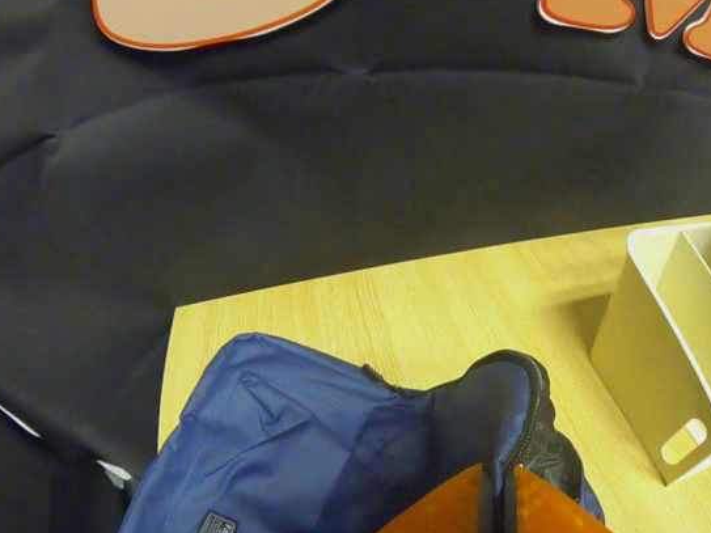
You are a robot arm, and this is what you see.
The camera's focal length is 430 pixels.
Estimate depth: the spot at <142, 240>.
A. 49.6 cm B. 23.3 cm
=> A. 49.6 cm
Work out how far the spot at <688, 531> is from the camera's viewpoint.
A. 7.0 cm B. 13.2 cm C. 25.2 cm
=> C. 25.2 cm
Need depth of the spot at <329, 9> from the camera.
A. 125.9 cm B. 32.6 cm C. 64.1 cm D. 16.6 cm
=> B. 32.6 cm
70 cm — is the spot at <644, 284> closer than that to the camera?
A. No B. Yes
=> B. Yes
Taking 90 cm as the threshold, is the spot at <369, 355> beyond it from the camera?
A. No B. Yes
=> A. No
